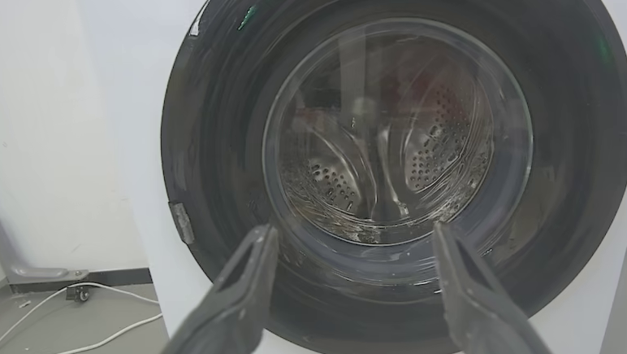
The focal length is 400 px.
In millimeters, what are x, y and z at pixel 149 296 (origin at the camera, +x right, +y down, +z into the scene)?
(-461, 339, 1155)

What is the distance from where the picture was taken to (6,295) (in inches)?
48.90

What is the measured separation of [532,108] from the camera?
40.4 cm

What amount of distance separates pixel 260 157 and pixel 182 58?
12.5 cm

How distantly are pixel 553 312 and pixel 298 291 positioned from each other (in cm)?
35.6

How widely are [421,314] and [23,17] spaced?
1.087m

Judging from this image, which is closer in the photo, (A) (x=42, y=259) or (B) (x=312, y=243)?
(B) (x=312, y=243)

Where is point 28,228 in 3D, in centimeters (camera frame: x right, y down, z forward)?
(-78.7, 14.4, 117.5)

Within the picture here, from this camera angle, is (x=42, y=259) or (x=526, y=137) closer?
(x=526, y=137)

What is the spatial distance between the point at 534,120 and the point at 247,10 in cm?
30.9

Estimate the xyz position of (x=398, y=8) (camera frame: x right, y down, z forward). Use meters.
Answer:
(0.081, -0.160, 0.387)

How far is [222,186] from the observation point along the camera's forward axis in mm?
443

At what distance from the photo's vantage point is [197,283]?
0.503 metres

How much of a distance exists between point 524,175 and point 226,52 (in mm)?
350

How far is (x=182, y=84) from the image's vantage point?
40.6cm

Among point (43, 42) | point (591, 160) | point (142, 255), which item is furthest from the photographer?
point (142, 255)

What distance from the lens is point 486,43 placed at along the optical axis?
0.391 meters

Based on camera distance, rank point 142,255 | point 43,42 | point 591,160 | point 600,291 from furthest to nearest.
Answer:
point 142,255 > point 43,42 > point 600,291 > point 591,160

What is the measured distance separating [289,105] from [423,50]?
0.512ft

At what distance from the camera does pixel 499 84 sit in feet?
1.380

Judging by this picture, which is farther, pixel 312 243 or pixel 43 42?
pixel 43 42

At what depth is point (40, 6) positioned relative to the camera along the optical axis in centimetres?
98.4

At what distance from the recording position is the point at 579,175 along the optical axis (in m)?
0.406
